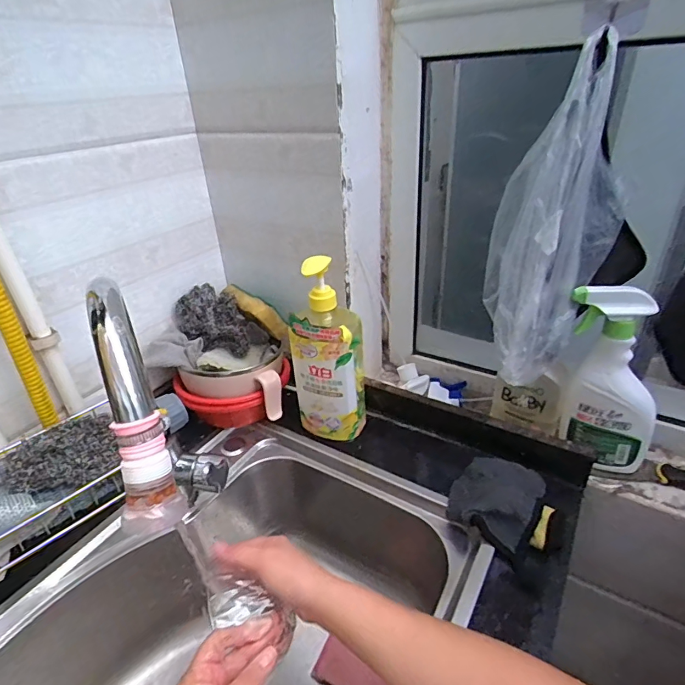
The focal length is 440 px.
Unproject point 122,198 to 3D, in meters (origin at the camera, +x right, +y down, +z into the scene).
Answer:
(-0.290, -0.190, 0.579)

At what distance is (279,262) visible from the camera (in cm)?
67.1

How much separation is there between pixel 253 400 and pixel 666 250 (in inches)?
37.80

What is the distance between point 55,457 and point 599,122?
623 mm

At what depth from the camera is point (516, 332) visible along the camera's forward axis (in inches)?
20.18

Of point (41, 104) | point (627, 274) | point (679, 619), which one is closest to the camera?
point (41, 104)

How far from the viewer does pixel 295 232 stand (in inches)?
24.77

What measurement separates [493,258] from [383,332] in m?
0.259

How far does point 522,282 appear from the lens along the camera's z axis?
504 mm

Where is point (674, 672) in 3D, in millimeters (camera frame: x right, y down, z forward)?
(479, 475, 631)

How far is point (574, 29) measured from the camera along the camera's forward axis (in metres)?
0.439

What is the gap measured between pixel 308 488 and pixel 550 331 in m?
0.390

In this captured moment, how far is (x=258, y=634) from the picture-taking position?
387 mm

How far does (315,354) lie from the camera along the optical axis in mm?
574

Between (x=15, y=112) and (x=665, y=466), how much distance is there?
859mm

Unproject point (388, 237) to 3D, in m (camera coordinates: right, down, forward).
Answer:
(0.072, -0.162, 0.681)

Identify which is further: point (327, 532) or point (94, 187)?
point (327, 532)

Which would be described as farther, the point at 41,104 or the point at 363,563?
the point at 363,563

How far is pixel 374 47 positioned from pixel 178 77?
10.63 inches

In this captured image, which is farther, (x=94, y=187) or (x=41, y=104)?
(x=94, y=187)

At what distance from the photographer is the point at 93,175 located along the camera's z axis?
1.773ft

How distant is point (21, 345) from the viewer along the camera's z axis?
45.6 cm

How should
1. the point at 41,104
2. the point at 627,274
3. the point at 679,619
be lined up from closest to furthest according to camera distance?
1. the point at 41,104
2. the point at 627,274
3. the point at 679,619
